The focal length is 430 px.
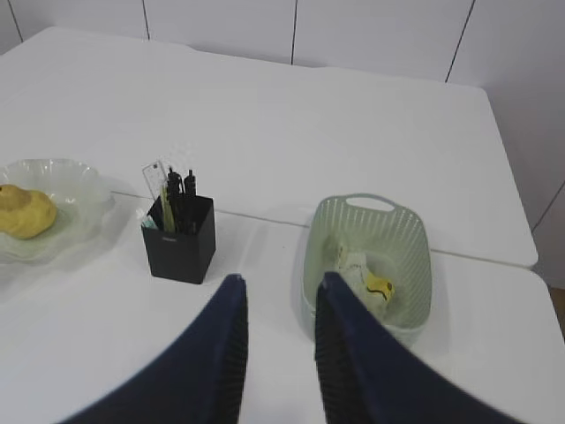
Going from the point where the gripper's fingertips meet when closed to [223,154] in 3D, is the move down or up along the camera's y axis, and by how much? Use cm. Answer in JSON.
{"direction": "up", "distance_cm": 10.5}

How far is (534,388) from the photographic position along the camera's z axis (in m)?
0.518

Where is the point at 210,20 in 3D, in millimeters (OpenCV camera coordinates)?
(-189, -449, 1120)

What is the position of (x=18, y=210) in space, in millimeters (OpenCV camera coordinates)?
(-375, 22, 618)

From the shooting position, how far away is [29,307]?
0.569m

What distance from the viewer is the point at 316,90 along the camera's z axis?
104.1 cm

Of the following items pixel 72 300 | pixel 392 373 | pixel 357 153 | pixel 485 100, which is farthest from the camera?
pixel 485 100

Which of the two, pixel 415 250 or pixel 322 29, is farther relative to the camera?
pixel 322 29

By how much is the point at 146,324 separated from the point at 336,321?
0.522 meters

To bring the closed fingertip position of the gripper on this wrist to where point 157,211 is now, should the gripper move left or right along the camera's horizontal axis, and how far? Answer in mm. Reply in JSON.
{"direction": "left", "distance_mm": 168}

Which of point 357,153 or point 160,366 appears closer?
point 160,366

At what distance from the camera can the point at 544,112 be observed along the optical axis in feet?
3.529

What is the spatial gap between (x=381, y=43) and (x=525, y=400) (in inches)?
32.36

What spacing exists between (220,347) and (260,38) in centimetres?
112.4

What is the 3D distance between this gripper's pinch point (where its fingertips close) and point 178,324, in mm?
480

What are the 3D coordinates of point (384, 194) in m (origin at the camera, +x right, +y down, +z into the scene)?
(0.177, -0.001, 0.766)

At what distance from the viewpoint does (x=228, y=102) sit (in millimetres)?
981

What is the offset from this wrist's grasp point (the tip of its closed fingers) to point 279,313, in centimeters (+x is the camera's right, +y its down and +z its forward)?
(-0.5, 13.2, 45.9)

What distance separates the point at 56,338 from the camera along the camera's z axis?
53.7 cm

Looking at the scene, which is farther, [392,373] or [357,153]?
[357,153]

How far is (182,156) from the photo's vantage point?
0.824 meters

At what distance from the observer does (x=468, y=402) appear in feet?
0.209

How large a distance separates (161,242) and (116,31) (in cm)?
88.6

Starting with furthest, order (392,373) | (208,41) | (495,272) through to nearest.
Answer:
(208,41)
(495,272)
(392,373)

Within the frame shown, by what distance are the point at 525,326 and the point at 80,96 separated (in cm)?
94.8

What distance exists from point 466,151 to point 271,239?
46.3cm

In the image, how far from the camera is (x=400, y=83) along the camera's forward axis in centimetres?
108.0
